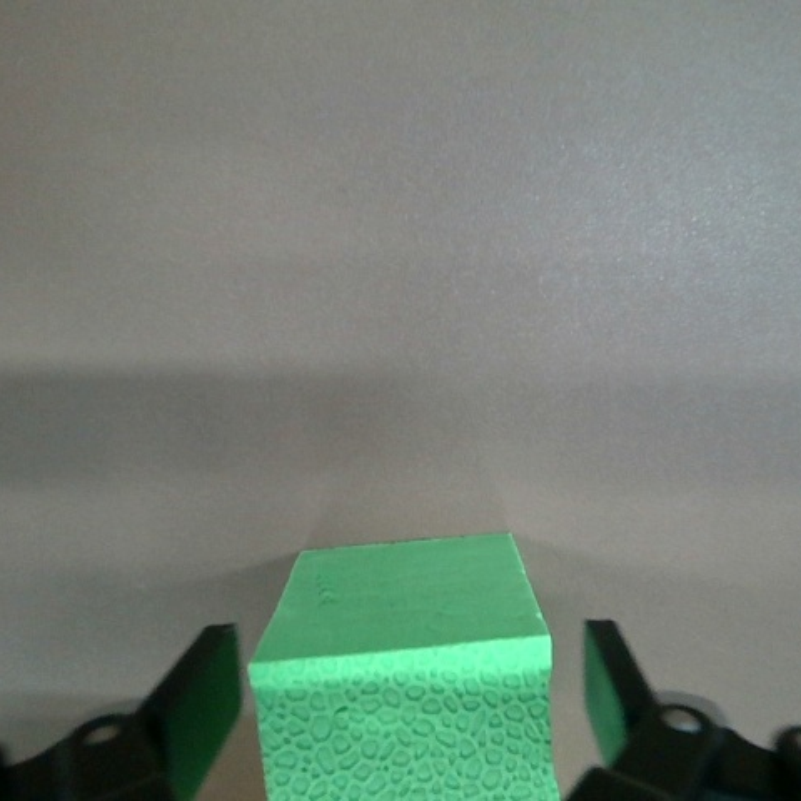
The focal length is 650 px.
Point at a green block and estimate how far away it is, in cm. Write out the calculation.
Pixel: (401, 666)
Edge pixels: (251, 681), (549, 665)
Size in pixels = √((549 - 251)² + (681 - 665)²) = 298 px
True size ≈ 5.6 cm
Distance = focal length · true size / size in pixels = 650 · 5.6 / 298 = 12.2 cm
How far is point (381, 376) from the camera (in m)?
0.175
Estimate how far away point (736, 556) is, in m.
0.188
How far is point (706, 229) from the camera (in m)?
0.174
